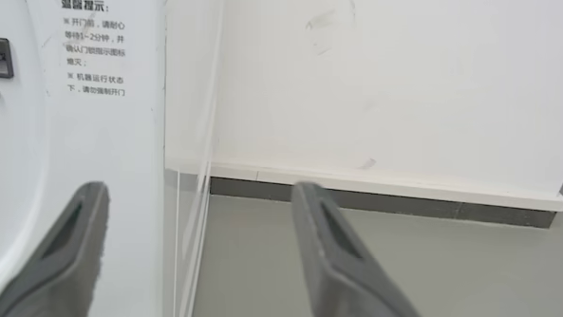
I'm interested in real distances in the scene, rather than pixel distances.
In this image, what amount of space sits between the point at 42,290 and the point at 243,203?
904mm

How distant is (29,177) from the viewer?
0.868 feet

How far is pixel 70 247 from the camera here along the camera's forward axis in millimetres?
84

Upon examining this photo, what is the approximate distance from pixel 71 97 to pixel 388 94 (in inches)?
28.86

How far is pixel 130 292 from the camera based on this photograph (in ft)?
0.984

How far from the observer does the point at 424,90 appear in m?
0.891

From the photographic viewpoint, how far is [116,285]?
0.295 meters

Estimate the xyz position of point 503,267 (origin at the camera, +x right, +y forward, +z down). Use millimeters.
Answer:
(392, 917, 196)

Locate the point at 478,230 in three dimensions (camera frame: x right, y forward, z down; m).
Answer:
(0.379, 1.002, 0.141)

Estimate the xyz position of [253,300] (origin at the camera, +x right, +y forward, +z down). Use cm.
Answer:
(-4.5, 75.4, 22.7)

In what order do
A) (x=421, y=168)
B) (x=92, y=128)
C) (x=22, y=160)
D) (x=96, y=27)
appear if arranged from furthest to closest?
1. (x=421, y=168)
2. (x=22, y=160)
3. (x=92, y=128)
4. (x=96, y=27)

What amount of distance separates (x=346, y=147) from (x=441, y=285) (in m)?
0.294

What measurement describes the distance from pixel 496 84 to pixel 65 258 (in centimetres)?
91.5

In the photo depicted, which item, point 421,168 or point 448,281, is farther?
point 421,168

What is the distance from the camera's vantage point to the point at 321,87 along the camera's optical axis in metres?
0.887

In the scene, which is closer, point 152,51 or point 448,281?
point 152,51

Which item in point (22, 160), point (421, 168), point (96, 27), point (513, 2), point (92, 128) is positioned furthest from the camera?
point (421, 168)

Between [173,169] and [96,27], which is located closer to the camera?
[96,27]

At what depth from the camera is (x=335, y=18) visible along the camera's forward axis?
82.6 centimetres

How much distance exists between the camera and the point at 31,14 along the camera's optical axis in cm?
20.6

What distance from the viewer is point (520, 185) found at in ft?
3.253

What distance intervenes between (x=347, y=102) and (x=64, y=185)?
0.701m

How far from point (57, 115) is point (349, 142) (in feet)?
2.458
